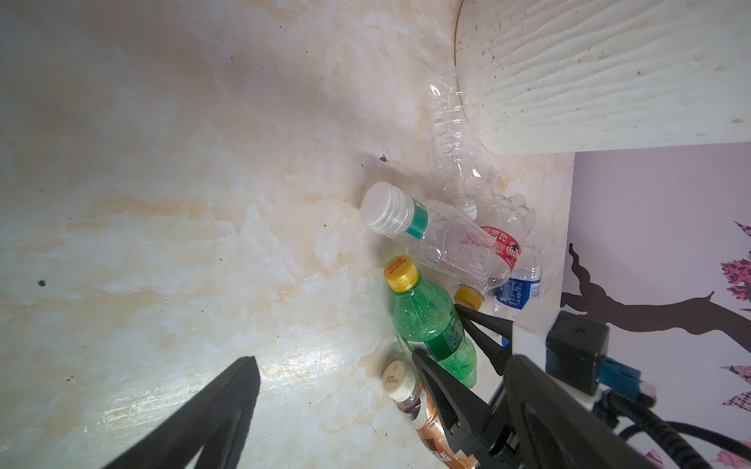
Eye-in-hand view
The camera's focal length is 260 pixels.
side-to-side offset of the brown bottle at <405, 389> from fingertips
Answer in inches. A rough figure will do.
Approximately 1 in to the right.
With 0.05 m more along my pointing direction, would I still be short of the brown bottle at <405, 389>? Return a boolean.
true
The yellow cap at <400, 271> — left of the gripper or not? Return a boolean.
false
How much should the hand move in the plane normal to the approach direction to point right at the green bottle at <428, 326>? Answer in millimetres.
You'd move 47 mm to the right and 97 mm down.
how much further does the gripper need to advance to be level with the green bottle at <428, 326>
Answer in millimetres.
Estimated 112 mm.
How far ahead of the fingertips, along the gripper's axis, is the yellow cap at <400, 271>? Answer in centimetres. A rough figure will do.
13 cm in the pointing direction.
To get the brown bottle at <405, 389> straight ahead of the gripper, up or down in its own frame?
To aim directly at the brown bottle at <405, 389>, the end effector must shift, in its own frame, down.
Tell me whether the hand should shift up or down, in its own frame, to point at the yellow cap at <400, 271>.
To aim directly at the yellow cap at <400, 271>, the end effector must shift, in its own frame, down.
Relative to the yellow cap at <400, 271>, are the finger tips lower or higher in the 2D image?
The finger tips are lower in the 2D image.
